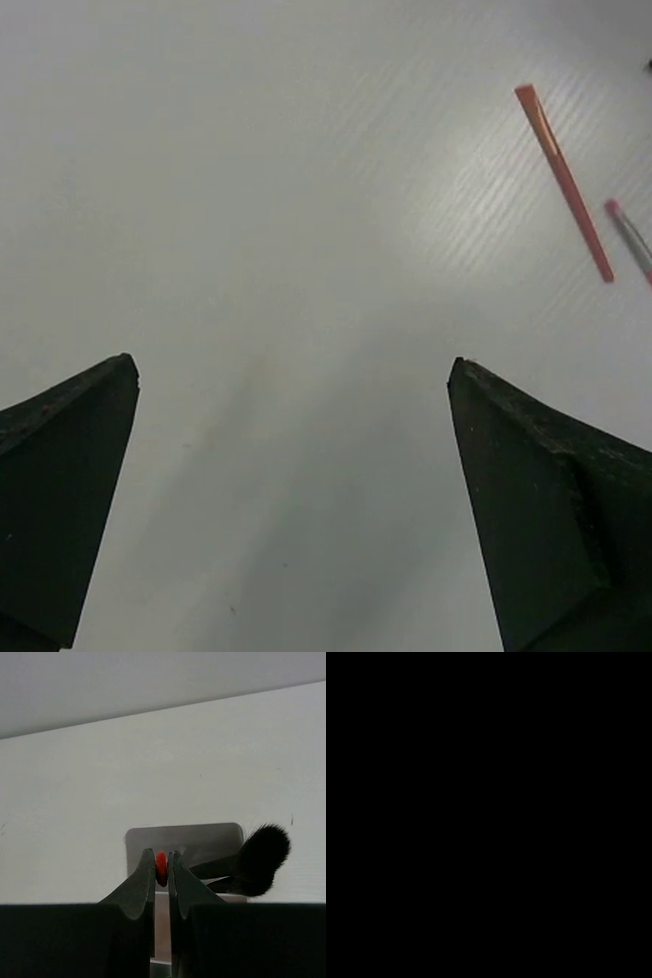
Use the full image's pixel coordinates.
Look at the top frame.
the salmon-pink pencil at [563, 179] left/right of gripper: right
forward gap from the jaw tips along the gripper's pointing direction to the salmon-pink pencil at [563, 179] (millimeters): 143
